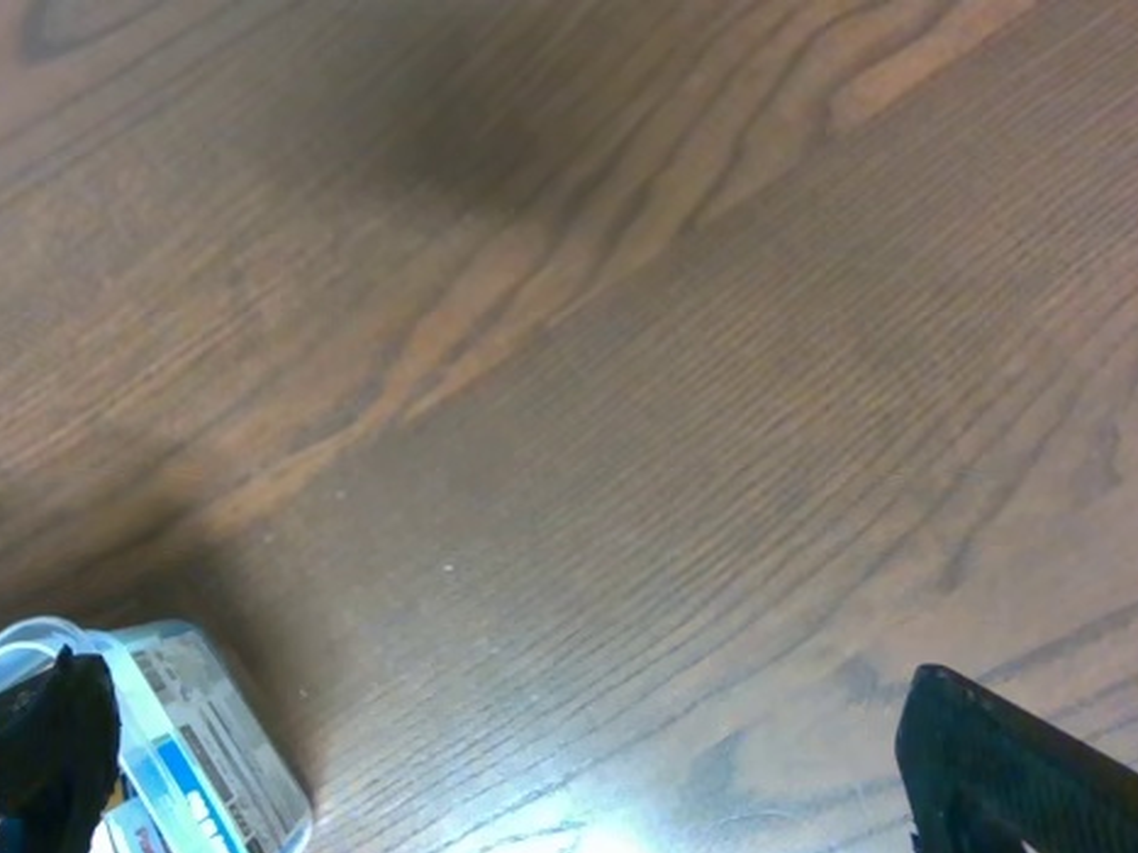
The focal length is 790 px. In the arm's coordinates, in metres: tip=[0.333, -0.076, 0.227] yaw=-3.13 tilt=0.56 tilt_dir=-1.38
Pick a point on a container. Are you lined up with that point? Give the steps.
Container: at (208, 776)
Where the gripper would land: (573, 587)
Offset right in the picture ≈ -0.125 m
Offset up in the picture ≈ -0.063 m
Picture right, in the arm's axes = (cos(yaw), sin(yaw)) = (cos(-3.13), sin(-3.13)) = (-1.000, -0.012)
Picture up, in the arm's axes = (-sin(yaw), cos(yaw)) = (0.012, -1.000)
Move = offset right × picture right + offset up × picture up = -0.125 × (-1.000, -0.012) + (-0.063) × (0.012, -1.000) = (0.124, 0.065) m
Goal = tip + move = (0.333, -0.076) + (0.124, 0.065) = (0.457, -0.011) m
Distance to move = √(0.124² + 0.065²) = 0.140 m
Lined up (within 0.02 m)? 0.140 ≥ 0.02, so no
